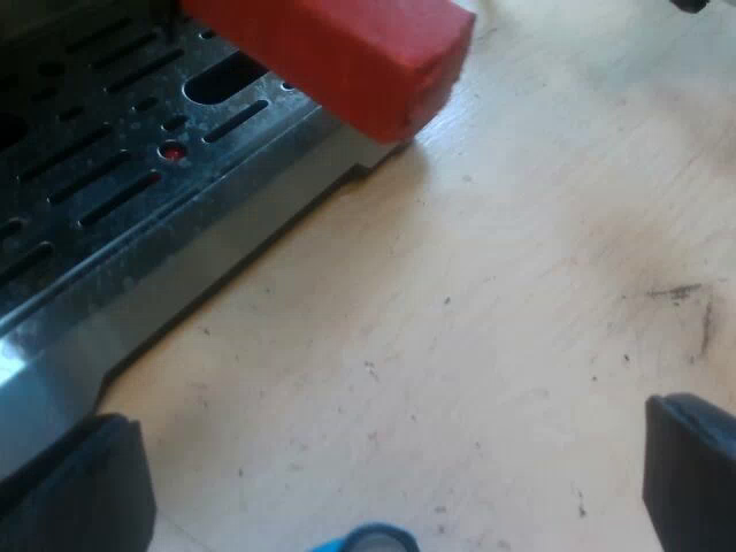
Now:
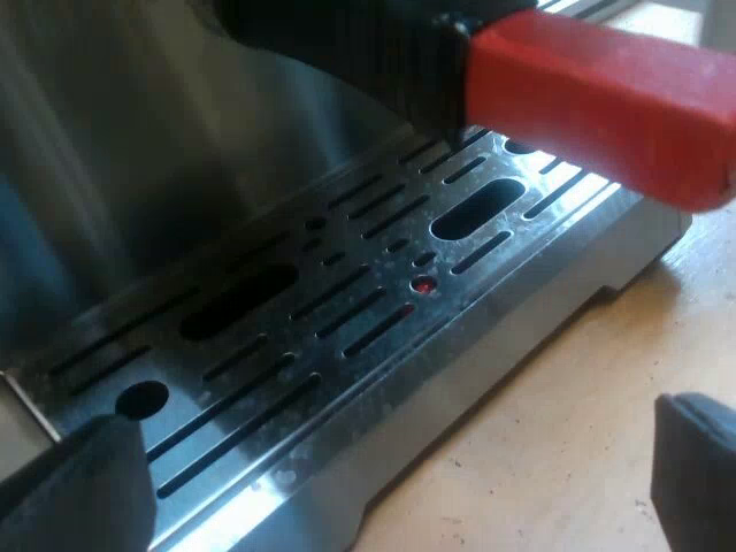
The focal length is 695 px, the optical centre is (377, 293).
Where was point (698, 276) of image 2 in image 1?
[443, 157]
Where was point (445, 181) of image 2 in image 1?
[203, 35]
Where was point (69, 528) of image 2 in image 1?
on the gripper
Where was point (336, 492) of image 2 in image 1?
[70, 366]
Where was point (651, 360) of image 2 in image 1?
[394, 235]
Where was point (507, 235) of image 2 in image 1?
[265, 104]
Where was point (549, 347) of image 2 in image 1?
[303, 219]
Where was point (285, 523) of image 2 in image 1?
[12, 399]
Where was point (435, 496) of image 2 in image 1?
[181, 363]
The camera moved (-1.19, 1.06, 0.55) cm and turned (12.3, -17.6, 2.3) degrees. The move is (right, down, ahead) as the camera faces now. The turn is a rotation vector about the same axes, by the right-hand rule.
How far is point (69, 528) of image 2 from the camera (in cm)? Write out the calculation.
In image 1: it moves with the camera, so can't triangulate
Estimated depth ≈ 9.5 cm
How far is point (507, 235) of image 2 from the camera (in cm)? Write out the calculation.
In image 1: (265, 104)
Lens distortion: small
Corrected for the turn = (265, 104) rotated by (-12.3, 17.6, -2.3) degrees = (477, 259)
Disparity in x = 477 − 507 = -30 px
Pixels from centre = 477 − 377 = 100 px
Depth = (focal length × move right − pixels from centre × move ahead) ÷ disparity = (695 × (-1.19) − 100 × 0.55) ÷ (-30) = (-827.05 − 55) ÷ (-30) = -882.05 ÷ (-30) = 29.4 cm
